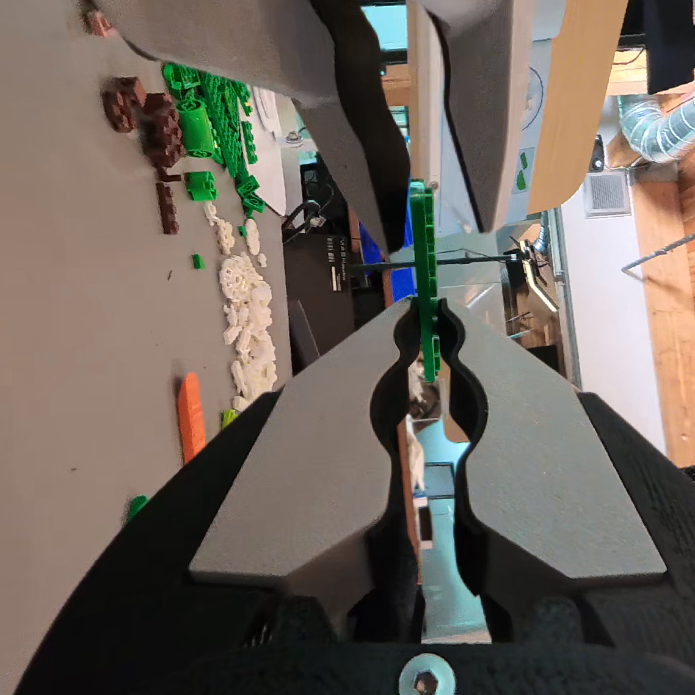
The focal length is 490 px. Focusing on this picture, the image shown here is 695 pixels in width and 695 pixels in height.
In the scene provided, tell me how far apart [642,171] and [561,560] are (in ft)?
15.619

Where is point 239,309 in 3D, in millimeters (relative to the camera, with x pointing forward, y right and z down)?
(349, -66, -26)

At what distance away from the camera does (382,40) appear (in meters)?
3.944

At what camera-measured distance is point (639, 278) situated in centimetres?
381.0

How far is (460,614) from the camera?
392.2 cm

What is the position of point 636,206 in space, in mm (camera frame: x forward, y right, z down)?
(3809, 2501, -1205)

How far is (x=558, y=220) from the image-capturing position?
3.956 m

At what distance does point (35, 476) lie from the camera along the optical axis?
155mm

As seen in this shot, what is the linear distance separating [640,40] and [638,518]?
91.5 centimetres

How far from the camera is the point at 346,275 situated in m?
0.681

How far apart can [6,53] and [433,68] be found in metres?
0.366

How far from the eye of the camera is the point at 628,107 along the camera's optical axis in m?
3.042

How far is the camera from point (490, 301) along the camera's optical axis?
13.270ft

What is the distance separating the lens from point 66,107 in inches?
7.35

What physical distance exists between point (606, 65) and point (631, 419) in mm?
4023

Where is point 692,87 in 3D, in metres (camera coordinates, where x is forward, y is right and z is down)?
(2.693, 2.156, -1.617)
